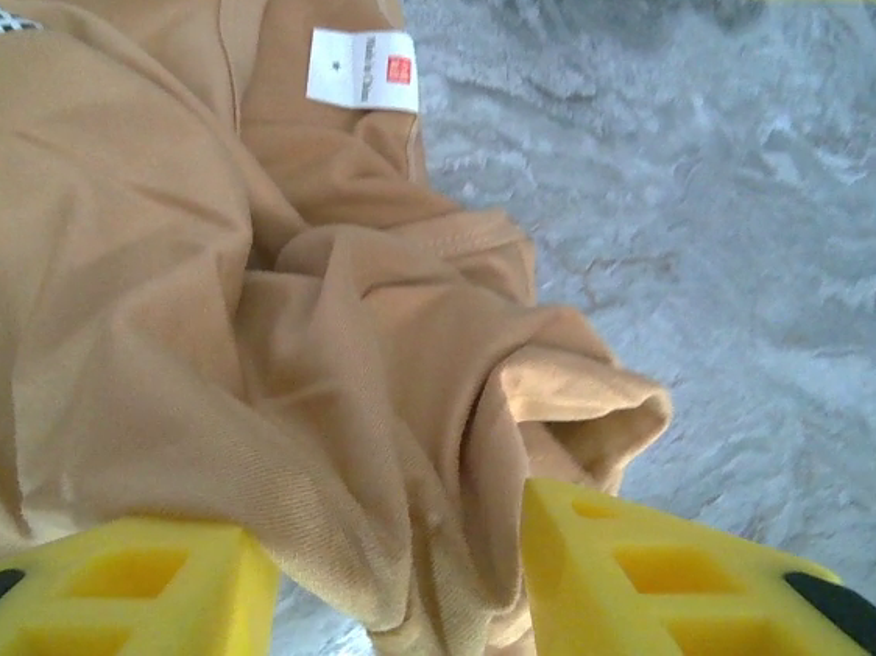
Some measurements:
Query: Relative to the fingertips, is the small white label at x=359, y=70 or the tan cloth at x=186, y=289 nearer?
Result: the tan cloth
